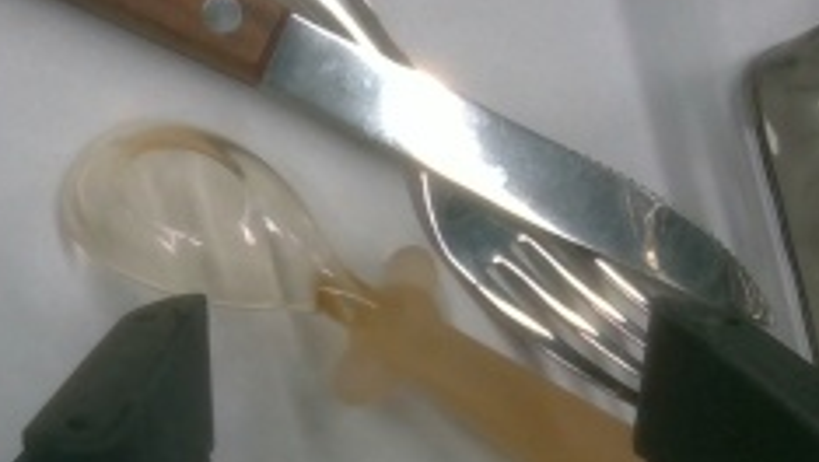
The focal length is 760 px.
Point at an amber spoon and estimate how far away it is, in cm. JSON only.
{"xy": [386, 334], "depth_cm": 11.7}
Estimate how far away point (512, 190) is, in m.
0.134
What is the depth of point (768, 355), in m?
0.079
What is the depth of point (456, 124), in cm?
13.0
